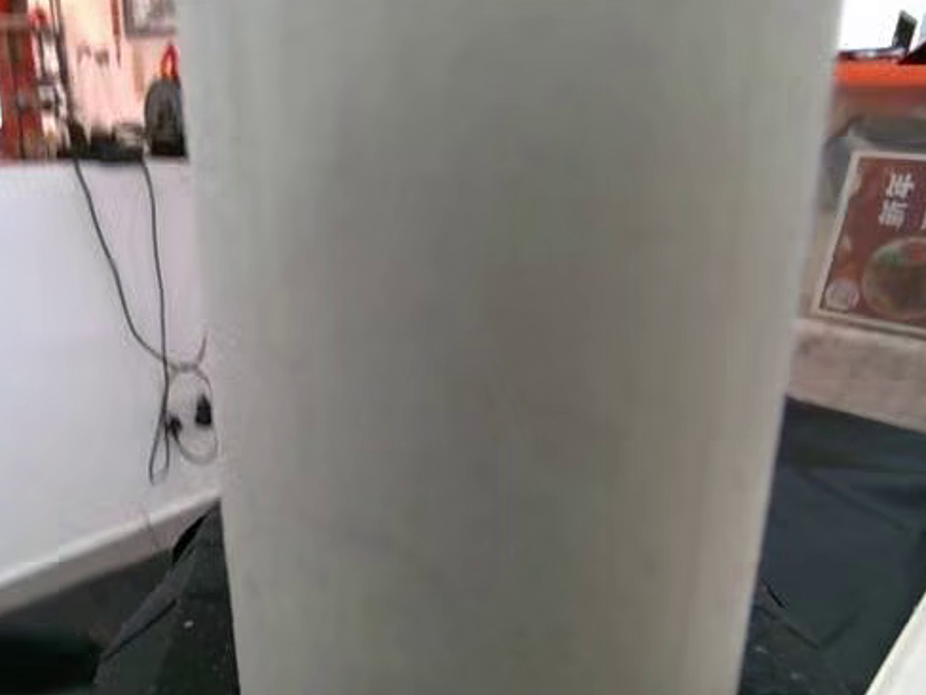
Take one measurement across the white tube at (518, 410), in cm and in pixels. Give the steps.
Real size ≈ 4.0 cm
Endpoints: (222, 410), (778, 410)
Size in pixels = 778 - 222 = 556 px
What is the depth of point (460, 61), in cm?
4.2
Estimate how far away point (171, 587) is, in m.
0.073
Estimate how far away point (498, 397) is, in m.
0.048
